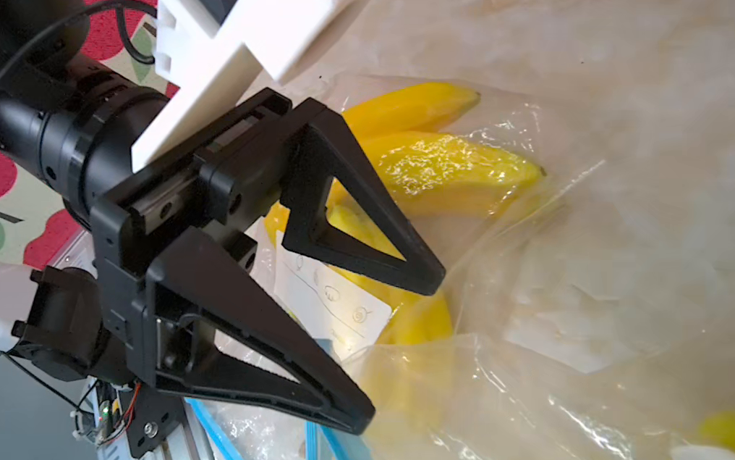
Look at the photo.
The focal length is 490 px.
Prompt: Estimate depth: the spot at (605, 263). Tell me briefly.
Response: The spot at (605, 263) sits about 343 mm away.

Prompt: The spot at (66, 35) to the spot at (497, 159), how far? Tell me briefly.
Response: About 235 mm.

Prompt: The spot at (497, 159) vs the spot at (117, 224): how much deeper into the scene is the first? Tell me briefly.
Response: Depth difference is 173 mm.

